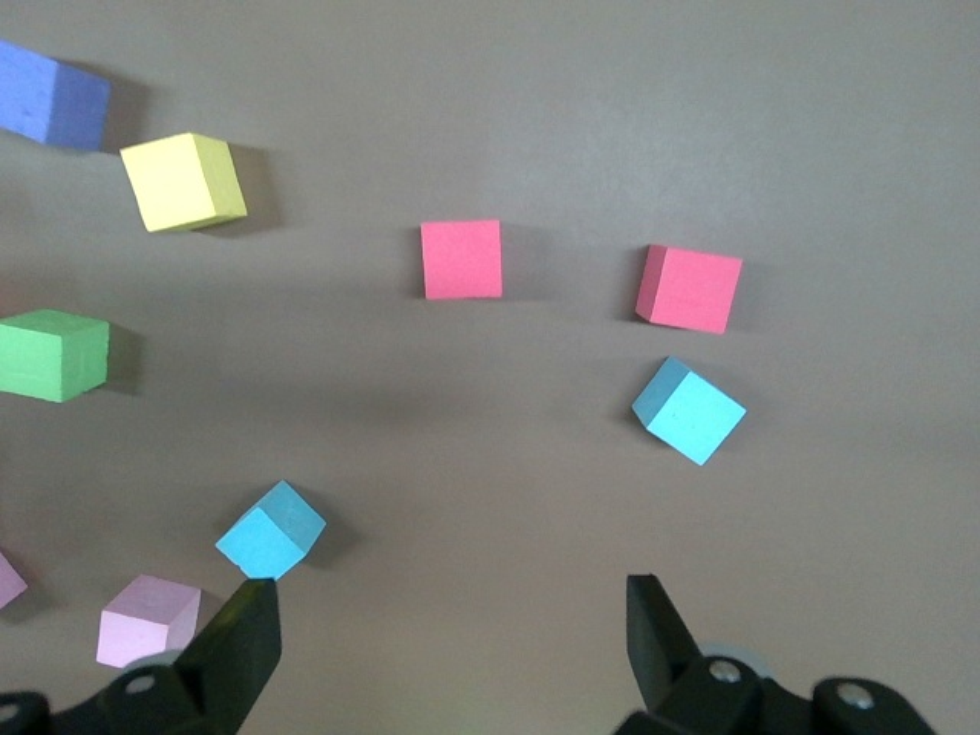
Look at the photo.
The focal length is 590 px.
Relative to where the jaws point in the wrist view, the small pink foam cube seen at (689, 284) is 9.1 cm up.
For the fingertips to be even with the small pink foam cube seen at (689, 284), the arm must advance 30.0 cm.
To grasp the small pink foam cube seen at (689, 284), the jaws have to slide right.
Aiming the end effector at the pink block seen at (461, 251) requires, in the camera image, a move up.
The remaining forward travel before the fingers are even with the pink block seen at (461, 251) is 30.8 cm.
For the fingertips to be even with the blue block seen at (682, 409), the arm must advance 30.9 cm.
